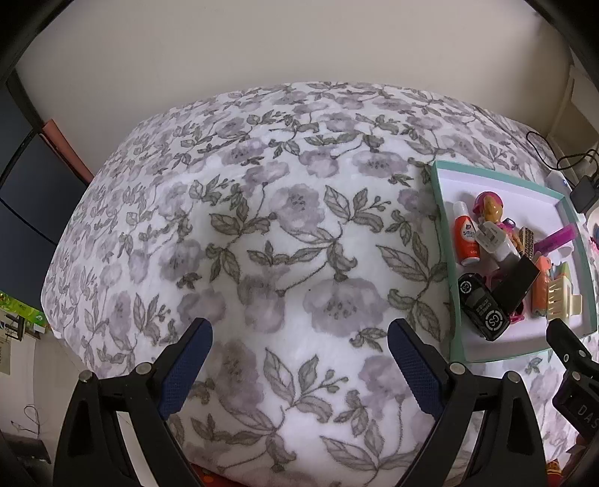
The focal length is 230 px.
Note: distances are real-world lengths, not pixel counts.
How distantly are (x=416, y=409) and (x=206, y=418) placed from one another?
7.99 inches

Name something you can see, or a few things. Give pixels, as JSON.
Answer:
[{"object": "tray", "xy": [499, 177]}]

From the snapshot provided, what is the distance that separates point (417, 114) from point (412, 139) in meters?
0.091

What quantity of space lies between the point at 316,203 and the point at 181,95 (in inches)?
24.61

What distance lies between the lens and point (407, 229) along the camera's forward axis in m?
0.233

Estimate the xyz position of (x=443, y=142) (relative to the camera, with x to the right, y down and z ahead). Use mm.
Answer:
(233, -185, 281)

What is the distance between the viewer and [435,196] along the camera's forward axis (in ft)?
0.773

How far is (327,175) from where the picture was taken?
0.930 feet

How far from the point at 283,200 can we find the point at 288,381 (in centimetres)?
20.4

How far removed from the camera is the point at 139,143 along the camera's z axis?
47.5 cm

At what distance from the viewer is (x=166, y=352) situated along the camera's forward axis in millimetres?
76

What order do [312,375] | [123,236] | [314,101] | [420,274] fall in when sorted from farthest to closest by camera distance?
[314,101] > [123,236] > [420,274] > [312,375]

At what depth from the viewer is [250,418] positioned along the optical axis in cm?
17.5

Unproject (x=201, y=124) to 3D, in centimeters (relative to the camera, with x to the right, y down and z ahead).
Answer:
(-21.9, -30.0, 42.4)

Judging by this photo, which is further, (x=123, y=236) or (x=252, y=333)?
(x=123, y=236)

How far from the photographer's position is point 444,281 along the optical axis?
20.1 cm

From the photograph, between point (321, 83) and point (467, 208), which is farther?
point (321, 83)

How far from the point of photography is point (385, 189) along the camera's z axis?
0.260m
